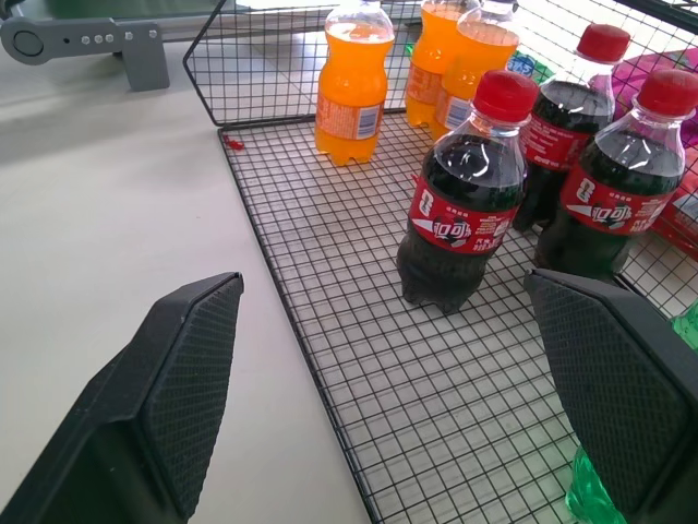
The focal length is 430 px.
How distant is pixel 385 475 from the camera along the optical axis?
0.225m

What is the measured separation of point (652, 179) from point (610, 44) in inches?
3.96

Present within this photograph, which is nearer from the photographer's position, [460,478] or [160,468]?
[160,468]

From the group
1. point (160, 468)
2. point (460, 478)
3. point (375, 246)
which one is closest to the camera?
point (160, 468)

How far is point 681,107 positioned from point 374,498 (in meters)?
0.268

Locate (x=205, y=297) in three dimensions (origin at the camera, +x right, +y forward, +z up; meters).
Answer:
(-0.027, 0.085, -0.007)

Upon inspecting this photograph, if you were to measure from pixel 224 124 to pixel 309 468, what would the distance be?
0.347 metres

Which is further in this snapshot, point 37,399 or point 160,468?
point 37,399

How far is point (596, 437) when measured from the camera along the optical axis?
2.94 inches

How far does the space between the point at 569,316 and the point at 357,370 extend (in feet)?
0.645

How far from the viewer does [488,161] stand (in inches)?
9.03

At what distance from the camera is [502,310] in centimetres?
31.4

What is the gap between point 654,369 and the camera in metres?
0.062

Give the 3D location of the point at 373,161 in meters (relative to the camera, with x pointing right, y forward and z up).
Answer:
(0.030, 0.435, 0.102)

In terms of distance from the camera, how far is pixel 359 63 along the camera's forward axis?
350 millimetres

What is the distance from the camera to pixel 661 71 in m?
0.240

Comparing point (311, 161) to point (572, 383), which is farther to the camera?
point (311, 161)

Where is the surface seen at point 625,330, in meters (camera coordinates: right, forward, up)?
(0.046, 0.069, -0.011)

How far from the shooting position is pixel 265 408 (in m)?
0.241

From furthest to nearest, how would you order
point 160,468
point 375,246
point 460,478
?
point 375,246 > point 460,478 > point 160,468

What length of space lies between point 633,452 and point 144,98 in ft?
1.709

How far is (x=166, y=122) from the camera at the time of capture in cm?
43.8

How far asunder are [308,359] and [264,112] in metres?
0.314
